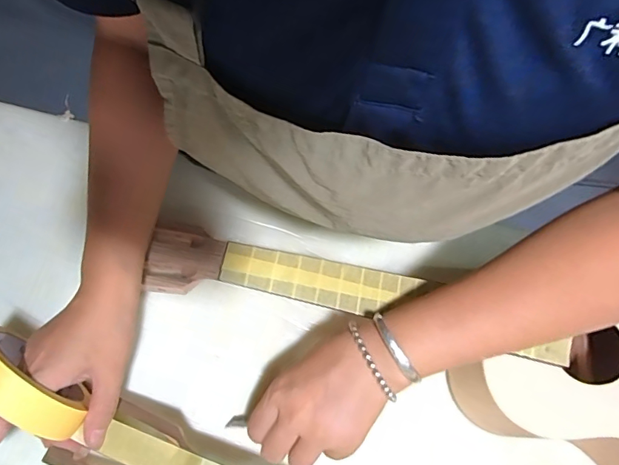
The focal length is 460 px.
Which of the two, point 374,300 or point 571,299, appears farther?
point 374,300

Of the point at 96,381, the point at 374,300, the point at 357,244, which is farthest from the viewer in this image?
the point at 357,244

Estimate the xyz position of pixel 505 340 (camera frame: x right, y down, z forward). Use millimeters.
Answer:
(119, 68, 301)

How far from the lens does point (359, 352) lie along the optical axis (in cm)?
32.1

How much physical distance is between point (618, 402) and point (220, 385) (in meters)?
0.30

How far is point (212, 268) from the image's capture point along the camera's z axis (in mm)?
360

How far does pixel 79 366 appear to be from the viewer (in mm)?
285

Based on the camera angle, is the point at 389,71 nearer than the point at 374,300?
Yes

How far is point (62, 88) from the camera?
1.42m

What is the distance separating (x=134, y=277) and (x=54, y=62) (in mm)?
1441

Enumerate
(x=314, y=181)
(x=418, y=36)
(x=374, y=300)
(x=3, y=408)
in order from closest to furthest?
(x=418, y=36), (x=314, y=181), (x=3, y=408), (x=374, y=300)

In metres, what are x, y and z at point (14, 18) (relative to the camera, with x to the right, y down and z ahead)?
(-0.952, -0.688, 1.385)

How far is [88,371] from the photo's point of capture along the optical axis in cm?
28.9

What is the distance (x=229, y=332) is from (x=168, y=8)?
11.03 inches

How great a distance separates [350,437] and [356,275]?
12.2 centimetres

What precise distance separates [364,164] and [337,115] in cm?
2.6

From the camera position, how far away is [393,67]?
177 mm

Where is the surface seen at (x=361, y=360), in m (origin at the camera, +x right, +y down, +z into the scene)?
(0.034, 0.089, 0.318)

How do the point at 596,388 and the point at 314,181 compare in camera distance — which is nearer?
the point at 314,181

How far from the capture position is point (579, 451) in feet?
1.35

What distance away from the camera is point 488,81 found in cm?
17.2

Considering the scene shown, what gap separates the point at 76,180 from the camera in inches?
16.66

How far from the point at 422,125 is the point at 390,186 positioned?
0.111ft
